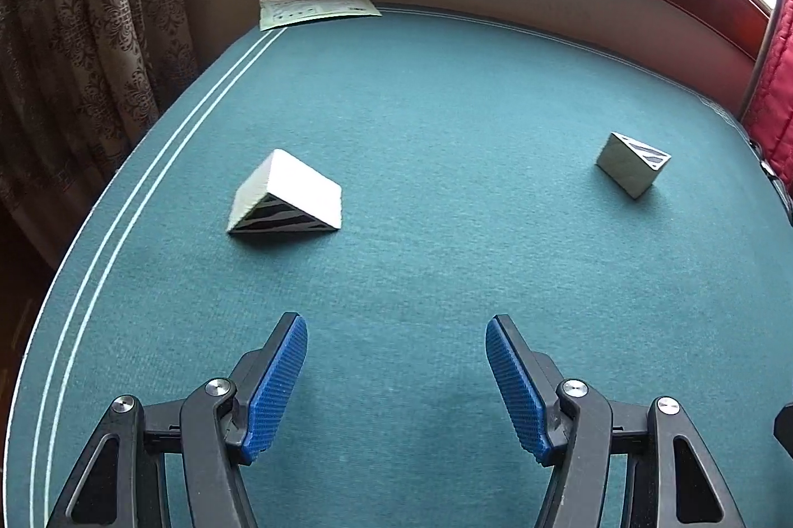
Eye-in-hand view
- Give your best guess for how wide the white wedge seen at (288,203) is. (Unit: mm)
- Best guess: 40 mm.
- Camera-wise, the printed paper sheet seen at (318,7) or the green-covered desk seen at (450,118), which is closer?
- Should be the green-covered desk.
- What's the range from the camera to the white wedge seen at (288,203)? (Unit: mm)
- That's 149 mm.
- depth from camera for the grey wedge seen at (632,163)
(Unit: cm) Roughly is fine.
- The camera is 19 cm from the grey wedge seen at (632,163).
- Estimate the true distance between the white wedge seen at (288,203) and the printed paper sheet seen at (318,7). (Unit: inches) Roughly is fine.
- That's roughly 14 in.
